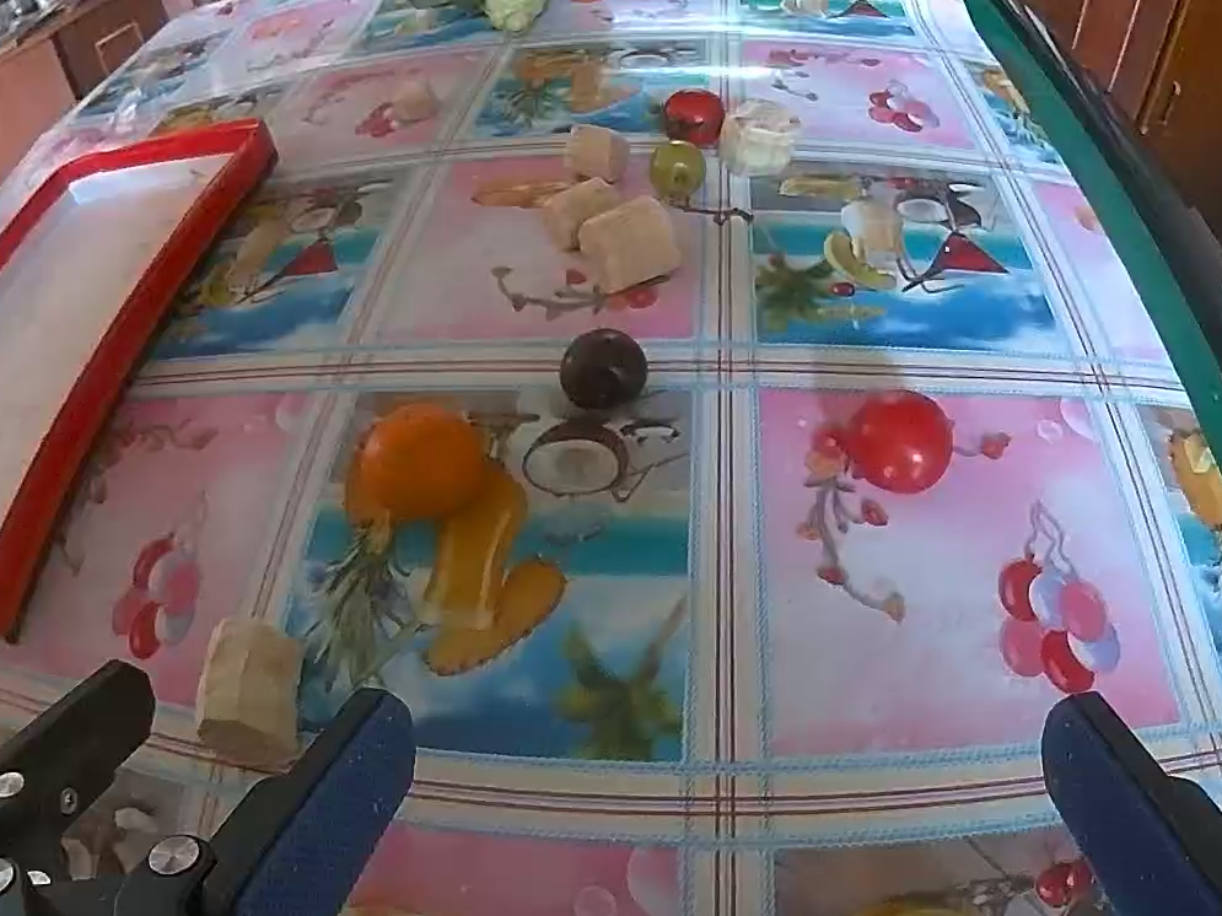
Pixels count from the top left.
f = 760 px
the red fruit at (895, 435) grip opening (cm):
3.4
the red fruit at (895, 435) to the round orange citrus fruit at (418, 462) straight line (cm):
14.3
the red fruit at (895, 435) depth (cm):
22.9
